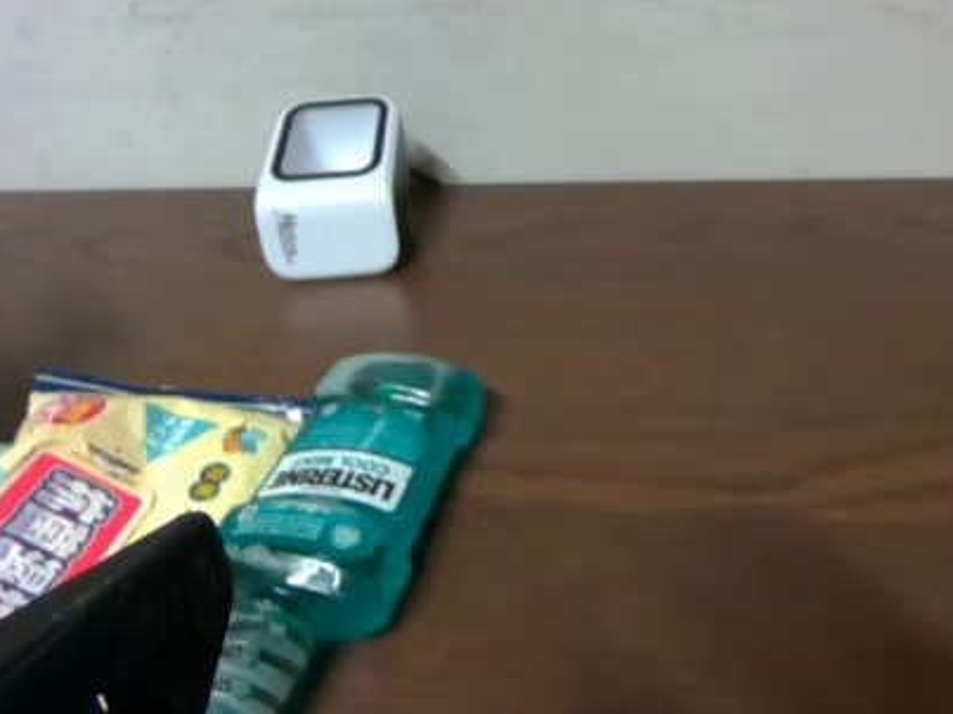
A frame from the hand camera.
**Question:** The snack bag @ (119, 459) is to the right of the end effector, true?
A: Yes
B: No
**Answer:** B

